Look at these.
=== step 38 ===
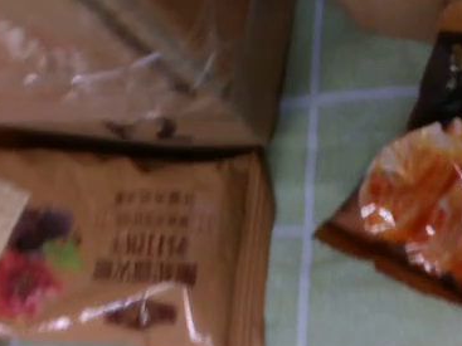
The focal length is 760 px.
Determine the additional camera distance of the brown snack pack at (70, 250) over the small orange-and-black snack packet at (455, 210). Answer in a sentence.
Taking the small orange-and-black snack packet at (455, 210) as the reference, the brown snack pack at (70, 250) is farther away by 31 millimetres.

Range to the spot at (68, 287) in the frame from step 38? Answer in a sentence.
The scene depth at the spot at (68, 287) in the frame from step 38 is 217 millimetres.

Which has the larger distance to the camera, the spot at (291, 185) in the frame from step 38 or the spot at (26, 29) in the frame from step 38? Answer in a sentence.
Of the two, the spot at (291, 185) in the frame from step 38 and the spot at (26, 29) in the frame from step 38, the farther is the spot at (291, 185) in the frame from step 38.

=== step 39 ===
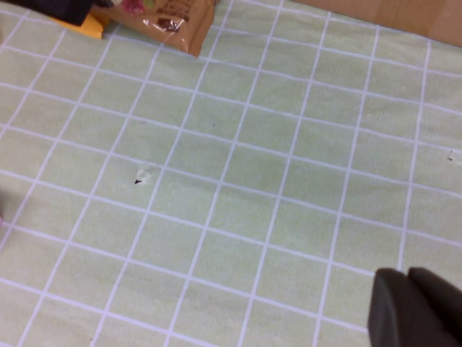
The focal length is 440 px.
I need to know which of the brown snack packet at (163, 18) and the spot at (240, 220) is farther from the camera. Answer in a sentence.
In terms of distance to the camera, between the brown snack packet at (163, 18) and the spot at (240, 220) the larger belongs to the brown snack packet at (163, 18).

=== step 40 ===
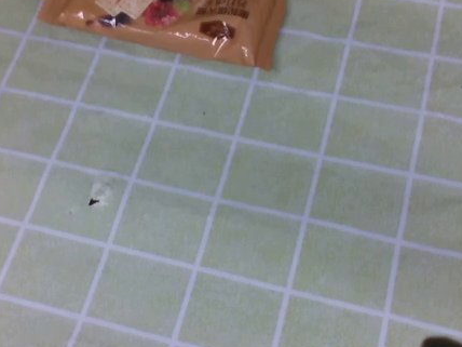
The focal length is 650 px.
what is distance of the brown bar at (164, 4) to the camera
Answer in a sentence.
Measured from the camera, the brown bar at (164, 4) is 395 millimetres away.

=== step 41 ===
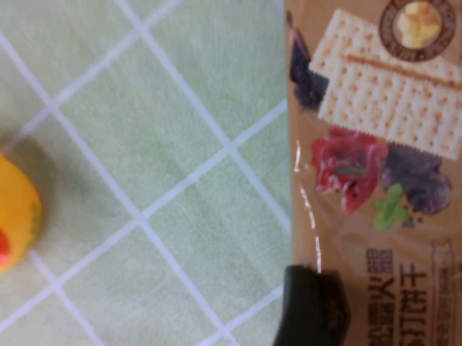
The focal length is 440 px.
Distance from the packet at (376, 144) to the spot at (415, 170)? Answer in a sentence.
The straight-line distance between the spot at (415, 170) and the packet at (376, 144) is 10 millimetres.

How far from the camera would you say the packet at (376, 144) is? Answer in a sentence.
Measured from the camera, the packet at (376, 144) is 92 millimetres away.

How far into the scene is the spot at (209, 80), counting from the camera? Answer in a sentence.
From the viewpoint of this photo, the spot at (209, 80) is 143 millimetres away.

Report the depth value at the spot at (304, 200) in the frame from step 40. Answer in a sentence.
The spot at (304, 200) in the frame from step 40 sits 348 millimetres from the camera.

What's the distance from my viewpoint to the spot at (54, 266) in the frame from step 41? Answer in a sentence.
The estimated depth of the spot at (54, 266) in the frame from step 41 from the camera is 155 millimetres.

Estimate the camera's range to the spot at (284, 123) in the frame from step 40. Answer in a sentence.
In camera coordinates, the spot at (284, 123) in the frame from step 40 has a depth of 371 millimetres.

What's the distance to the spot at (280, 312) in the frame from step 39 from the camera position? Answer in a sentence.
The picture puts the spot at (280, 312) in the frame from step 39 at a depth of 307 millimetres.

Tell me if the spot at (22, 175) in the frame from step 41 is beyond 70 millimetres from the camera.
Yes

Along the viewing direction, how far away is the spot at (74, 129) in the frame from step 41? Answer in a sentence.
The z-distance from the camera to the spot at (74, 129) in the frame from step 41 is 149 millimetres.

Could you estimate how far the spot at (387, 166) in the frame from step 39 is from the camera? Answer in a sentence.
Judging by eye, the spot at (387, 166) in the frame from step 39 is 355 millimetres from the camera.

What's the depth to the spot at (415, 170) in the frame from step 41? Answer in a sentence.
The spot at (415, 170) in the frame from step 41 has a depth from the camera of 91 millimetres.

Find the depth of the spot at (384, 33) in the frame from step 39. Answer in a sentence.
Judging by eye, the spot at (384, 33) in the frame from step 39 is 416 millimetres from the camera.

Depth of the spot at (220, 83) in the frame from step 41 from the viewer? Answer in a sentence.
Relative to the camera, the spot at (220, 83) in the frame from step 41 sits at a depth of 143 millimetres.

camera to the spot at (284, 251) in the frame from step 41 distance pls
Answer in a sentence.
The scene depth at the spot at (284, 251) in the frame from step 41 is 146 millimetres.

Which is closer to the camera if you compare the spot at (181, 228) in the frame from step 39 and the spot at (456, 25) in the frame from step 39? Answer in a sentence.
Comparing the spot at (181, 228) in the frame from step 39 with the spot at (456, 25) in the frame from step 39, the nearer to the camera is the spot at (181, 228) in the frame from step 39.

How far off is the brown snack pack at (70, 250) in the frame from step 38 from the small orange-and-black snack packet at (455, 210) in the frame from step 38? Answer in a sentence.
Going straight from the small orange-and-black snack packet at (455, 210) in the frame from step 38 to the brown snack pack at (70, 250) in the frame from step 38 covers 106 millimetres.

